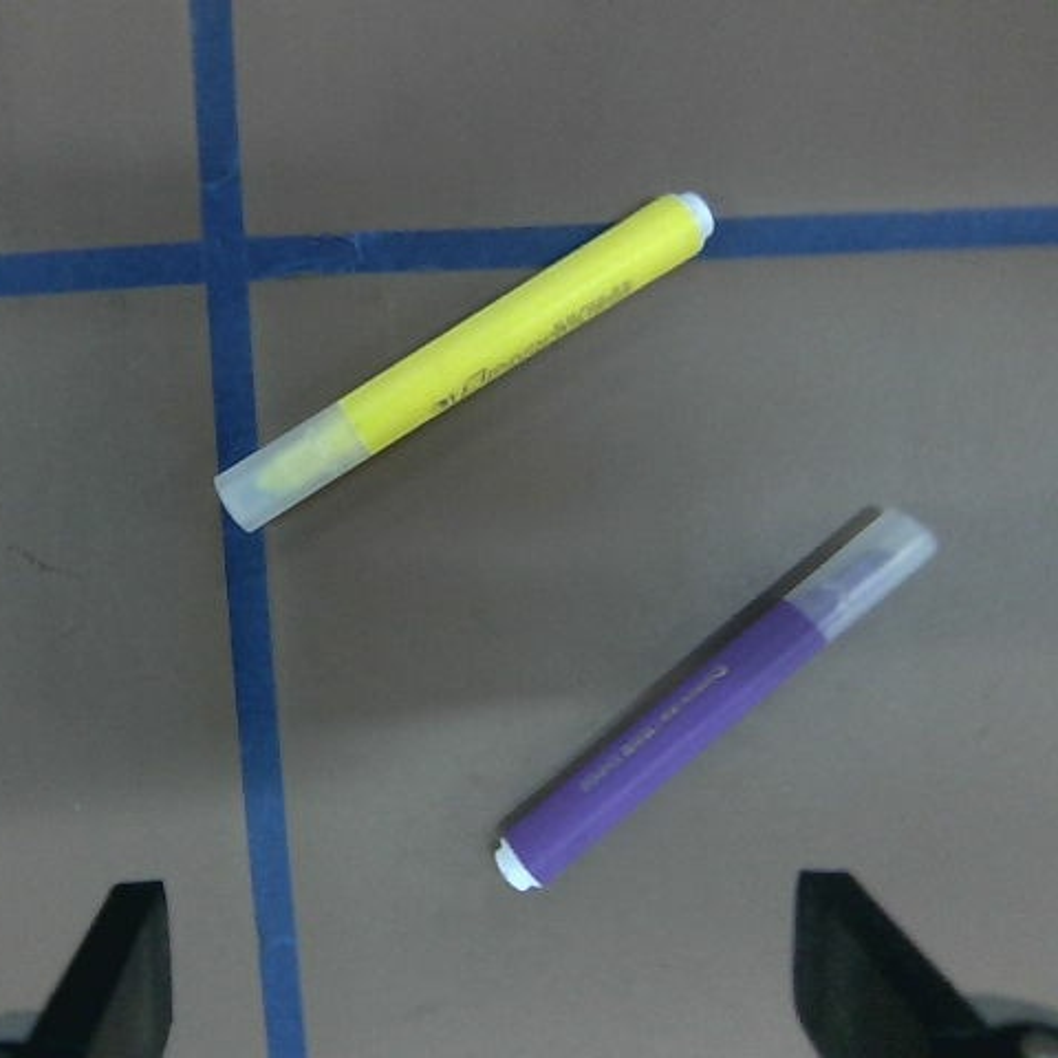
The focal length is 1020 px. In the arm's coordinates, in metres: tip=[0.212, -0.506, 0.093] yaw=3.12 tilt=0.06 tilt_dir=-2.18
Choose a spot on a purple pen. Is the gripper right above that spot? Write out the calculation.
Purple pen: pixel (878, 560)
Going straight down, the gripper lands at: (437, 736)
Offset right in the picture ≈ 0.109 m
Offset up in the picture ≈ 0.042 m
Picture right, in the arm's axes = (cos(yaw), sin(yaw)) = (cos(3.12), sin(3.12)) = (-1.000, 0.022)
Picture up, in the arm's axes = (-sin(yaw), cos(yaw)) = (-0.022, -1.000)
Move = offset right × picture right + offset up × picture up = 0.109 × (-1.000, 0.022) + 0.042 × (-0.022, -1.000) = (-0.110, -0.040) m
Target = tip + move = (0.212, -0.506) + (-0.110, -0.040) = (0.102, -0.546) m
Distance to move = √((-0.110)² + (-0.040)²) = 0.117 m
Lined up (within 0.02 m)? 0.117 ≥ 0.02, so no
